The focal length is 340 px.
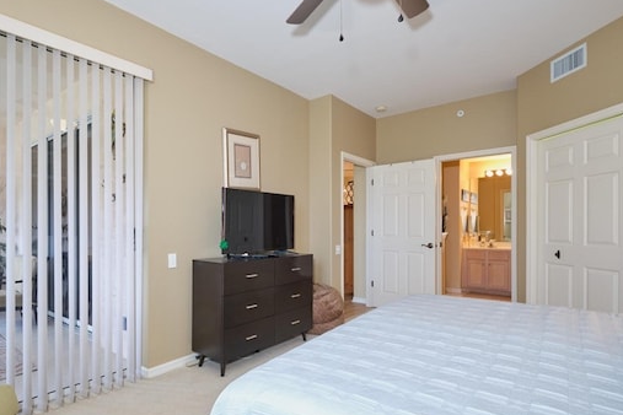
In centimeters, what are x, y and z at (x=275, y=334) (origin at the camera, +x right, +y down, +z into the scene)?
(-33, 117, 307)

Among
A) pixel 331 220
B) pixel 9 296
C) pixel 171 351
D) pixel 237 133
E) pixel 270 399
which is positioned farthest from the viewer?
pixel 331 220

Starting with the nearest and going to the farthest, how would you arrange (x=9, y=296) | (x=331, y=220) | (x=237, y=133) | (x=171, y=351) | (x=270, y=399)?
(x=270, y=399) < (x=9, y=296) < (x=171, y=351) < (x=237, y=133) < (x=331, y=220)

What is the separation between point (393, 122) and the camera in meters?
5.30

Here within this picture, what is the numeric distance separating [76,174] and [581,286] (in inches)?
172

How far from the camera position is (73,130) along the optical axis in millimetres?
2264

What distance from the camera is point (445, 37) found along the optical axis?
3132 mm

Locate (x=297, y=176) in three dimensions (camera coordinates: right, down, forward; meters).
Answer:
(-0.18, -0.38, 4.27)

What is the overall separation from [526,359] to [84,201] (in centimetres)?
262

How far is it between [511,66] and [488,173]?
3.60m

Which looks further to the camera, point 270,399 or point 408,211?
point 408,211

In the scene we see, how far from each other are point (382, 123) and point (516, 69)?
1920 millimetres

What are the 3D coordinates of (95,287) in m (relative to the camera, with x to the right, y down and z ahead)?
(-1.52, 0.57, 2.30)

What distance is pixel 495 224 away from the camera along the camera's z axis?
6.90m

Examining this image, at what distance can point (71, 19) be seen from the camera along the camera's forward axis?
2.28m

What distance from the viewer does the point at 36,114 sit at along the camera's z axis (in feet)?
6.97

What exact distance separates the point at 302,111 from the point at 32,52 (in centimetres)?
284

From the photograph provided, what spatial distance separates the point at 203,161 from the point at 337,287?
7.83ft

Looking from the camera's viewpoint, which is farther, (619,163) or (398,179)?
(398,179)

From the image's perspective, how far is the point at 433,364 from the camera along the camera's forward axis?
1.23 m

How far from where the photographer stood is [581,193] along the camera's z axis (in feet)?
11.0

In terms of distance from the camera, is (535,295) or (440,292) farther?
(440,292)

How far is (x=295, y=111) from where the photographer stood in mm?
4293
